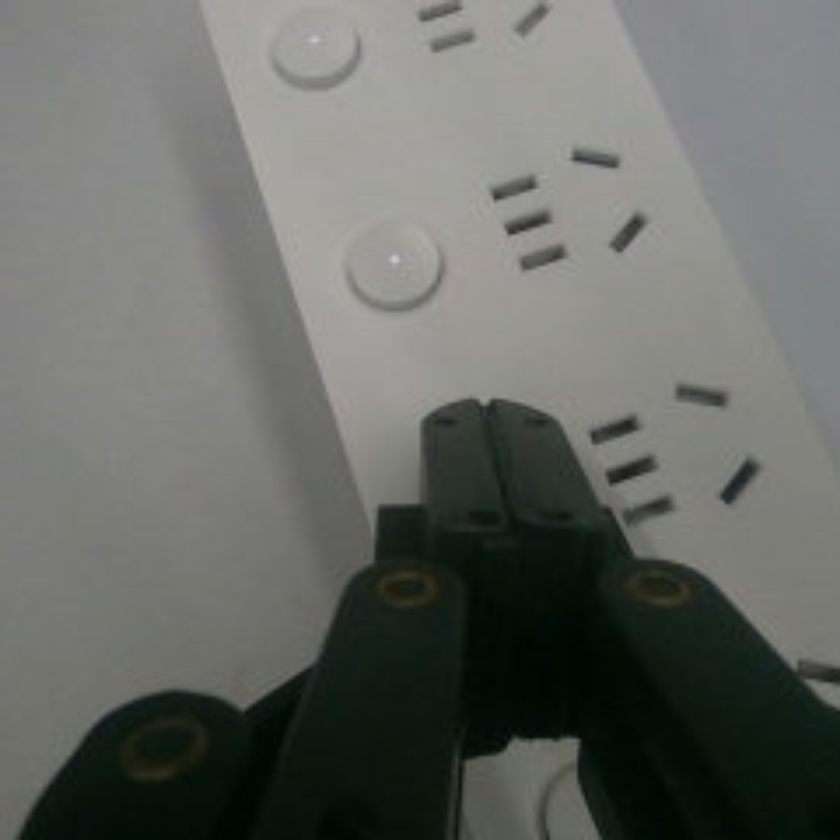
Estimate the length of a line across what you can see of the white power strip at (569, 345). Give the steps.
Physical size: about 6.6 cm
Endpoints: (349, 449), (735, 268)
Size in the image = sqrt((735 - 349)^2 + (449 - 268)^2) = 426 px
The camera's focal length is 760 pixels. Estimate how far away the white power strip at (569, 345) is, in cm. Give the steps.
Distance from the camera = focal length * physical size / size in the image = 760 * 6.6 / 426 = 11.8 cm
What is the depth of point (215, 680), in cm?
13.7
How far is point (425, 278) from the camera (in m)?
0.117
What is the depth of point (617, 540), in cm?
8.0
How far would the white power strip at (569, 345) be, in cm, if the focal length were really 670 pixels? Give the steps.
Distance from the camera = focal length * physical size / size in the image = 670 * 6.6 / 426 = 10.4 cm
